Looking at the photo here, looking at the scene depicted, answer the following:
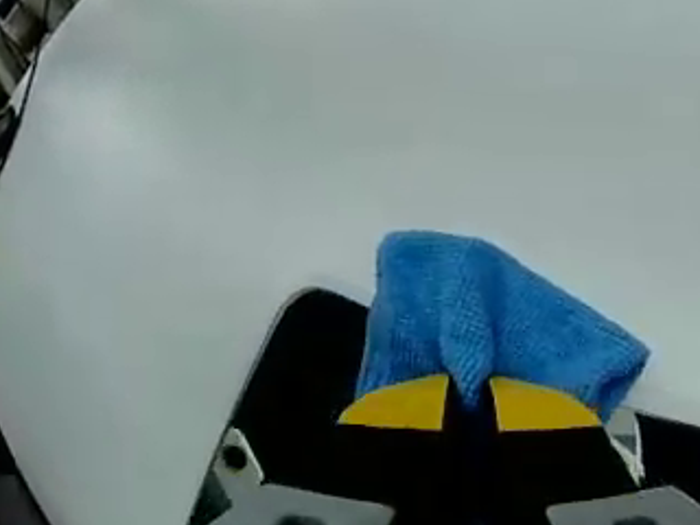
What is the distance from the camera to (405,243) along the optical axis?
13.9 centimetres

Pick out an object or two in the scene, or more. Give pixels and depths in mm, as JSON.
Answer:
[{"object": "round white table", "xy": [593, 36], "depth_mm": 158}, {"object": "cloth", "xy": [488, 320], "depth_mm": 118}]

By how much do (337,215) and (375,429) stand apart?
0.108 m

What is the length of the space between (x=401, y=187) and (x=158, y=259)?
5.05 inches

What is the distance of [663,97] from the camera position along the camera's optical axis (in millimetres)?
138

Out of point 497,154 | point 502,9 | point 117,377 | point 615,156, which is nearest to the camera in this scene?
point 615,156

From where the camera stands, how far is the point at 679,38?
14.1cm

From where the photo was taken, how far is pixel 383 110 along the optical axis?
189 millimetres

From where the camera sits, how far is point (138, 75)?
0.967ft

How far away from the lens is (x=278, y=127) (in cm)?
21.2

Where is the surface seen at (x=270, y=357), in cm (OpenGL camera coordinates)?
(-3.1, -3.6, -17.1)

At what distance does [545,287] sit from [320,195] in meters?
0.102

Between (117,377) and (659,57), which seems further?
(117,377)

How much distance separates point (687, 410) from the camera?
10.7 centimetres

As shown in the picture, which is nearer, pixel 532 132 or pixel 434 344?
pixel 434 344

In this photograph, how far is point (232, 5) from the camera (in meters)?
0.275

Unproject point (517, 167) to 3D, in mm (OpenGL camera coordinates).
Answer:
(61, 34, -156)

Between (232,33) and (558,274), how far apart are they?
0.240 m
